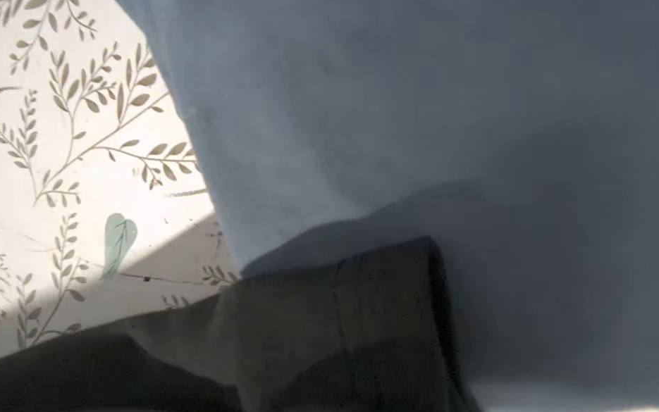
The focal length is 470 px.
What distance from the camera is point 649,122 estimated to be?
0.289ft

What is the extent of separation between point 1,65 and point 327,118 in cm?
22.2

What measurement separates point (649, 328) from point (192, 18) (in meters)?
0.131

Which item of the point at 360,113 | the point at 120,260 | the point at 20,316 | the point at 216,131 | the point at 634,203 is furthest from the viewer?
the point at 20,316

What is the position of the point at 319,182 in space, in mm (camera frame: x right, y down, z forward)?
(-2, -5, 121)

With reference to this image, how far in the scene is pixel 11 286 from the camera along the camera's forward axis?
0.870ft

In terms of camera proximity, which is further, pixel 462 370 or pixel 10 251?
pixel 10 251

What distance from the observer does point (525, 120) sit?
3.87 inches

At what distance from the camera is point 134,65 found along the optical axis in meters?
0.229

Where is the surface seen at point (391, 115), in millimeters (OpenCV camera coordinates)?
(15, -19, 111)

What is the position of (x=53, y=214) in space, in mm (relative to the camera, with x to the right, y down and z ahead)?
(-131, 6, 252)

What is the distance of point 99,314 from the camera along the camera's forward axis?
9.38 inches

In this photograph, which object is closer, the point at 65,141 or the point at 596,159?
the point at 596,159

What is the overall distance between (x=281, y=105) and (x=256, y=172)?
0.018m

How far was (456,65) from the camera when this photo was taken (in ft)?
0.342

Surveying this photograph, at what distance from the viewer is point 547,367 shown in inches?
3.97

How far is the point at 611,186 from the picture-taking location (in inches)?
3.60

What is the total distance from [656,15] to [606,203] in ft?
0.114

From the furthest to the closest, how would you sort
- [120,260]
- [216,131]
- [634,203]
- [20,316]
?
1. [20,316]
2. [120,260]
3. [216,131]
4. [634,203]

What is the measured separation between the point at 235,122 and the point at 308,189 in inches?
1.05

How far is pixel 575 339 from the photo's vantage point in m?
0.097

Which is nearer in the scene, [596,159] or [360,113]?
[596,159]

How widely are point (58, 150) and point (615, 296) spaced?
0.248 metres
